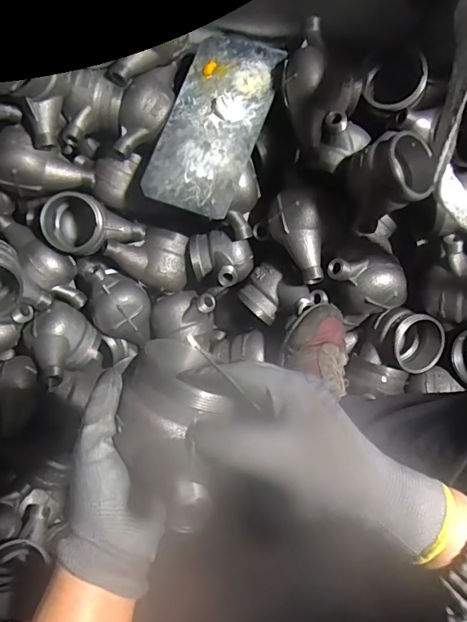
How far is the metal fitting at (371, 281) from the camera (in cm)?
59.4
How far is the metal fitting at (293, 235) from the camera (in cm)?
59.3
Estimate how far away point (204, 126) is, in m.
0.59
